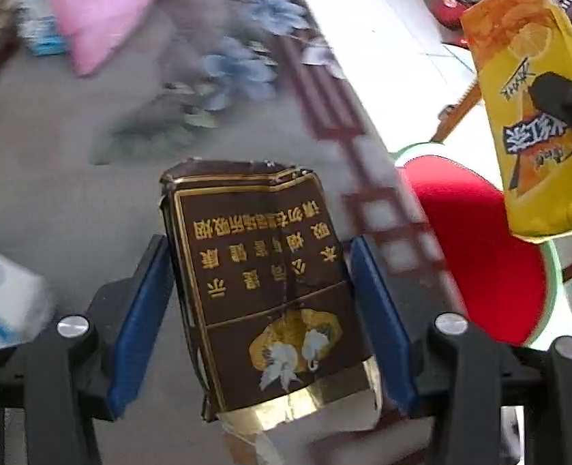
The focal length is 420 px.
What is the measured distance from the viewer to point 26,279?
5.58 inches

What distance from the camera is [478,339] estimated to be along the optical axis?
0.252ft

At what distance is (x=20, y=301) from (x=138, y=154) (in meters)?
0.115

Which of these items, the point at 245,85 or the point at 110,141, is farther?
the point at 245,85

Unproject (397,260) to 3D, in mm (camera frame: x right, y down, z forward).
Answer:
(67, 18, 247)

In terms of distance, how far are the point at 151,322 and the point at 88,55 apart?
209mm

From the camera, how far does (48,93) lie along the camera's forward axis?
0.719 ft

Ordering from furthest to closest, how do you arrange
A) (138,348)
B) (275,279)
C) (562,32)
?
(562,32) → (275,279) → (138,348)

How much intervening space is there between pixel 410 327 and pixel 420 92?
5.653 feet

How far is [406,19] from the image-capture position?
6.157ft

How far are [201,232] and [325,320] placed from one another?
39 millimetres

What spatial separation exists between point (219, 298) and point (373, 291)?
0.036 metres

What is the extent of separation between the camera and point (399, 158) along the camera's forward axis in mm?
382

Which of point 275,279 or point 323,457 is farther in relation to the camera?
point 323,457

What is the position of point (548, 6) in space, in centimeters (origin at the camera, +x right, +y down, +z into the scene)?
(13.2, -10.1, 15.4)

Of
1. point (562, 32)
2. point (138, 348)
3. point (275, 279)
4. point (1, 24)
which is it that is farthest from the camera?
point (1, 24)

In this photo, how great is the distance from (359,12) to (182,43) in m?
1.784

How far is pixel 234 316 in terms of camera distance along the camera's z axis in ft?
0.324

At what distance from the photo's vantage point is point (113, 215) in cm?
20.5

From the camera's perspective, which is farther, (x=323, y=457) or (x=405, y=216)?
(x=405, y=216)

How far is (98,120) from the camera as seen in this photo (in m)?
0.225

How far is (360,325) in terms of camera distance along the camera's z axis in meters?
0.112

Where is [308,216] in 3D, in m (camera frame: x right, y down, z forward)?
(0.006, -0.004, 0.117)
